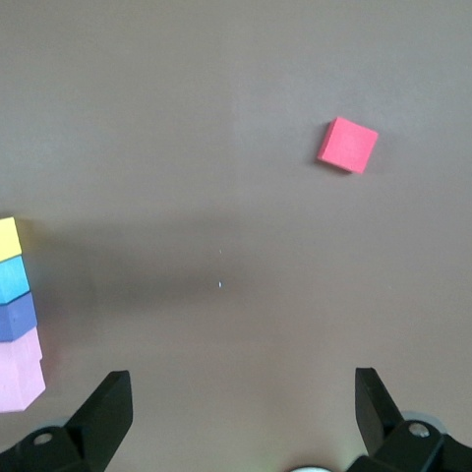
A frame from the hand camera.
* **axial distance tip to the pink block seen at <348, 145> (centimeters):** 37.3
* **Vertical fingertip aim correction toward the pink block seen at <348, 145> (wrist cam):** up
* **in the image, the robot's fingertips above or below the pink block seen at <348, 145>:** below
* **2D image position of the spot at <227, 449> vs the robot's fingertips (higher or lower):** lower
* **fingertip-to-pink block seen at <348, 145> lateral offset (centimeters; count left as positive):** -12.3
